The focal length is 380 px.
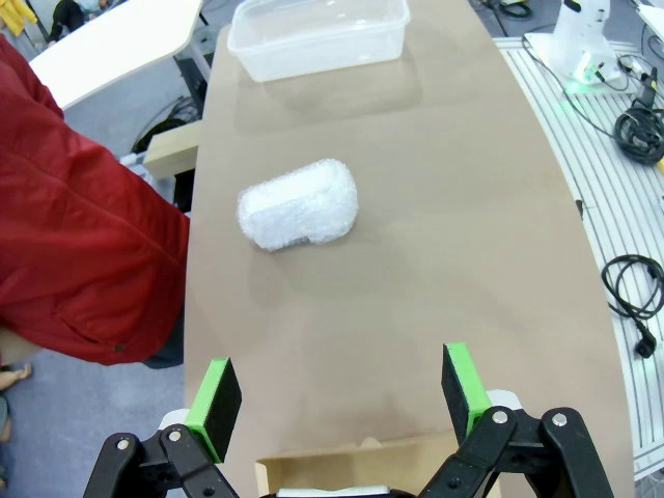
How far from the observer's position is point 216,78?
709 mm

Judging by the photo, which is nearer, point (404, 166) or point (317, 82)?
point (404, 166)

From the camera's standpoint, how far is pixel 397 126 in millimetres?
583

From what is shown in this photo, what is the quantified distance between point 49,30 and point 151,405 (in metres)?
4.361

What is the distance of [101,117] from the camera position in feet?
7.258

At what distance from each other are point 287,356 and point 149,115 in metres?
2.210

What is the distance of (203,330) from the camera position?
1.654 feet

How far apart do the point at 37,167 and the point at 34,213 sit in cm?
6.5

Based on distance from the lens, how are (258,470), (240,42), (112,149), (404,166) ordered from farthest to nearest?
(112,149) → (240,42) → (404,166) → (258,470)

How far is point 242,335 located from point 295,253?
13.5cm

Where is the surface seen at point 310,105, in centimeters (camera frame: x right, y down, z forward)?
(-4.2, -26.5, 63.0)

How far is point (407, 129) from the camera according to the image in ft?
1.896

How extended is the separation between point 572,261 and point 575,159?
34.1 centimetres

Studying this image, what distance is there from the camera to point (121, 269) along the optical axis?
0.526m

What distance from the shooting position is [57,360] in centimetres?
156.3

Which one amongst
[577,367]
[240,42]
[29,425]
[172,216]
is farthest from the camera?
[29,425]

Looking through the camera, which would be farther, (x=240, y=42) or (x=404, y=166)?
(x=240, y=42)

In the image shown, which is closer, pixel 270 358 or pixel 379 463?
pixel 379 463

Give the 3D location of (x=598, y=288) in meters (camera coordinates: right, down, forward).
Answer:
(0.365, 0.047, 0.432)

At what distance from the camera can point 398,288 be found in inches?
19.02

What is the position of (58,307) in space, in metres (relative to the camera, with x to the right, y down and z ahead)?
(-0.407, 0.077, 0.447)

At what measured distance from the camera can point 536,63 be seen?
2.536 feet

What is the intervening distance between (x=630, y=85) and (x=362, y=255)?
89.2 centimetres
